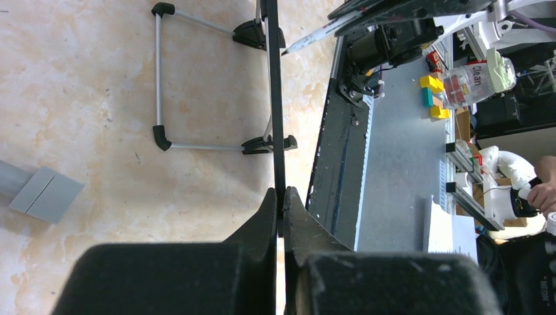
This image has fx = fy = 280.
Is the marker on the gripper's line, within 3.9 cm? Yes or no?

no

What distance separates the marker from the camera?

approx. 25.5 cm

How far from the tips of my gripper is the grey block @ (25, 198)?

approx. 17.5 cm

